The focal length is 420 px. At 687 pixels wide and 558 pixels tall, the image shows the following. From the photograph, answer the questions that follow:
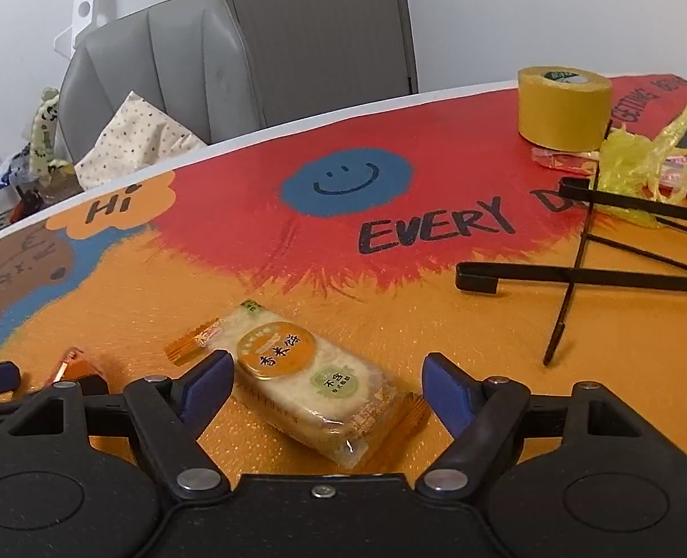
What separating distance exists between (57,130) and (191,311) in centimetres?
150.8

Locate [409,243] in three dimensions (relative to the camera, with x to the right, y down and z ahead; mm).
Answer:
(37, -20, 233)

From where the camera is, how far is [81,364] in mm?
156

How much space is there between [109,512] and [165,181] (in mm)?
352

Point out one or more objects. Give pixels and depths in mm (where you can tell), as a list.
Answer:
- yellow tape roll (564, 111): 257 mm
- black wire rack (650, 257)

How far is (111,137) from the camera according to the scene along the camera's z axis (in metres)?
0.761

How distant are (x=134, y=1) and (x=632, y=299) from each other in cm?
182.5

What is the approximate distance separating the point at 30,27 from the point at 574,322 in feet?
6.645

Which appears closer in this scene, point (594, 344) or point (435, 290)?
point (594, 344)

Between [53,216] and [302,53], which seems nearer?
[53,216]

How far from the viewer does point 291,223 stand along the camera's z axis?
26.6cm

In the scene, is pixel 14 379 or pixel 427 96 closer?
pixel 14 379

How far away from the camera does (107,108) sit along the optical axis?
77.2 cm

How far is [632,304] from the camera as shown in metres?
0.173

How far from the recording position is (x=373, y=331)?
7.62 inches

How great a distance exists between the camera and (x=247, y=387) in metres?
0.158

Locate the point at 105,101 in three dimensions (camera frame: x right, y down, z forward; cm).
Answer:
(-52.7, -39.1, 76.5)

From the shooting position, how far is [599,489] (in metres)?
0.051
